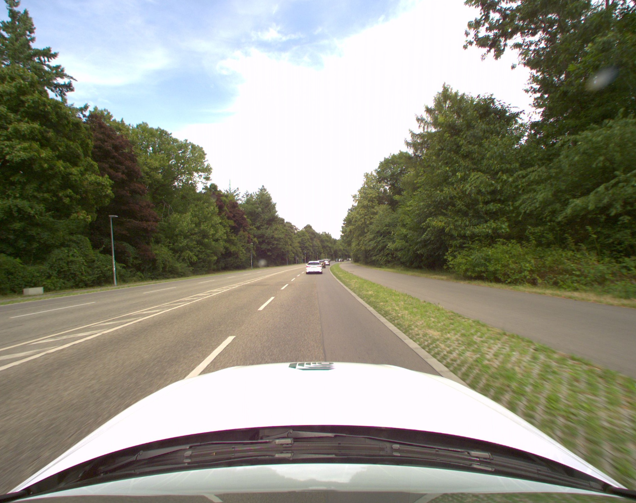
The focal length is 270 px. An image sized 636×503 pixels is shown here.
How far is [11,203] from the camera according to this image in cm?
1490

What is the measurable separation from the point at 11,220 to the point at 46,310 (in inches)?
454

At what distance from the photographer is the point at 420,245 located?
21.0 metres

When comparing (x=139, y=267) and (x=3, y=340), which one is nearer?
(x=3, y=340)

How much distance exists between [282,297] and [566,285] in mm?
10067

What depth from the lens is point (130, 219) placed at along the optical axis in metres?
26.0

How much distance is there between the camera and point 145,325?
6429 millimetres

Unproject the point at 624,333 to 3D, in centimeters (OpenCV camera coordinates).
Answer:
(530, 141, 494)

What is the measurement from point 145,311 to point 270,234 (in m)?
59.0

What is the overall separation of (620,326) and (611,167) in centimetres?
809

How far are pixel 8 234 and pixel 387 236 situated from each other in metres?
35.3

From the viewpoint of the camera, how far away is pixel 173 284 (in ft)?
62.3

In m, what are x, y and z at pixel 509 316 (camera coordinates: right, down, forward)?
(4.42, 1.50, 6.52)

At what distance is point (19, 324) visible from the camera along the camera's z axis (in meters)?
6.76

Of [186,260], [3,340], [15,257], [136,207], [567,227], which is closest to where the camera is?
[3,340]

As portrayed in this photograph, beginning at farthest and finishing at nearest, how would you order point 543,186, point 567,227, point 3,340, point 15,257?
point 15,257, point 567,227, point 543,186, point 3,340

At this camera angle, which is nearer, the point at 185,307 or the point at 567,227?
the point at 185,307

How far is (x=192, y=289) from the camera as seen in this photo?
49.8ft

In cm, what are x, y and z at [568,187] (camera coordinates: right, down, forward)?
(1025, -260, 1179)

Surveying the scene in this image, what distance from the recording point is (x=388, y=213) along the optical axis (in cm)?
4026

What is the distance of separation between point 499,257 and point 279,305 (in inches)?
395

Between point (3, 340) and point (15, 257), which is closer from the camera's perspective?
point (3, 340)

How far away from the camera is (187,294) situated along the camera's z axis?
12738 millimetres
